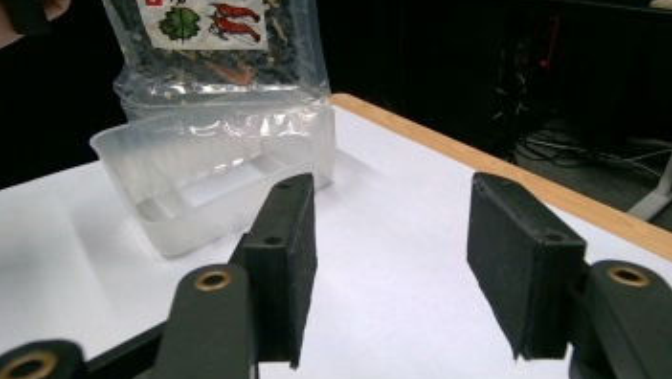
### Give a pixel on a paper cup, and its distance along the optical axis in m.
no paper cup in view

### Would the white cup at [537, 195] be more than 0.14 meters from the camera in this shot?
not in this picture

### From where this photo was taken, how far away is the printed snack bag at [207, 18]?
about 0.330 meters

